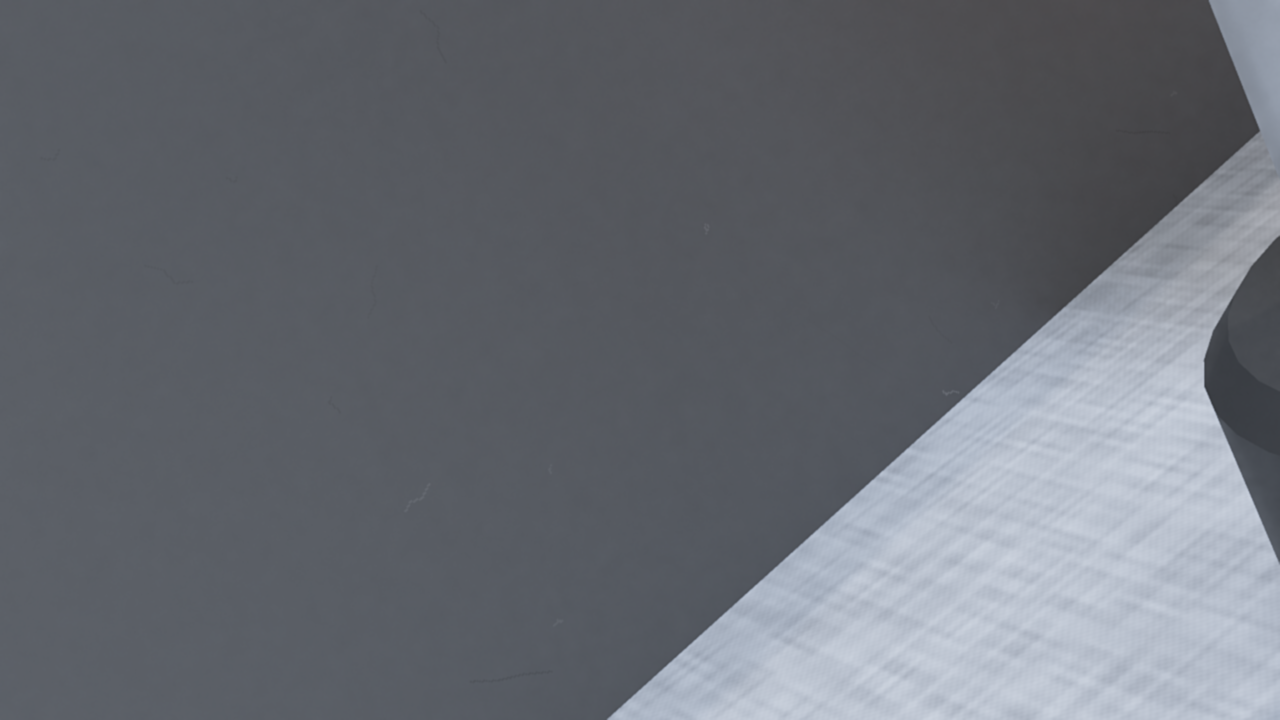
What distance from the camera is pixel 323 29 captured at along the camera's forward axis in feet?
0.849

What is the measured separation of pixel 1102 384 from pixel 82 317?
0.141m

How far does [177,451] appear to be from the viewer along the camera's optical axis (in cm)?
25.0

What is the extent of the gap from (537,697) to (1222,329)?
10.2 centimetres

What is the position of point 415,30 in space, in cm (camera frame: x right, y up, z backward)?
(-2.7, 4.0, -26.6)

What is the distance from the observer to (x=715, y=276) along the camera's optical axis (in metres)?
0.293

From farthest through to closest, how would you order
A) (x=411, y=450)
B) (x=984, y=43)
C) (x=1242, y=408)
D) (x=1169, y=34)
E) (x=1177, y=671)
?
(x=1169, y=34) > (x=984, y=43) > (x=411, y=450) > (x=1177, y=671) > (x=1242, y=408)

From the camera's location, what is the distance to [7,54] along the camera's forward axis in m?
0.237

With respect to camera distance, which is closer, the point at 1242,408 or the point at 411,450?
the point at 1242,408

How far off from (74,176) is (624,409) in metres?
0.079

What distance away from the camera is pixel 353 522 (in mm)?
263

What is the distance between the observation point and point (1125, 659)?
0.243 meters

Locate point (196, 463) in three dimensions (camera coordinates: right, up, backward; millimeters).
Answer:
(-51, -12, -251)

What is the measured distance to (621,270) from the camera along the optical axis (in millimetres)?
284

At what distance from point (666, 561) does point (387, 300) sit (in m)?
0.055

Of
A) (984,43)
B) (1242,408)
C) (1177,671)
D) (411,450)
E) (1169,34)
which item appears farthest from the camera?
(1169,34)

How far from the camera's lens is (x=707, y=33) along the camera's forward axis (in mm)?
291

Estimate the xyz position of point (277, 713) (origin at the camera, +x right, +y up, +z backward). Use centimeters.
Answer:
(-4.3, -4.2, -25.8)

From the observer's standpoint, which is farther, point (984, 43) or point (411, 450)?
point (984, 43)

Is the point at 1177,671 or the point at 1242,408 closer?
the point at 1242,408

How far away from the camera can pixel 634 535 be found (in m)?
0.287

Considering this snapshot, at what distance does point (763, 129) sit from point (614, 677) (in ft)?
0.252

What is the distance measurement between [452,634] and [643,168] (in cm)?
6.6
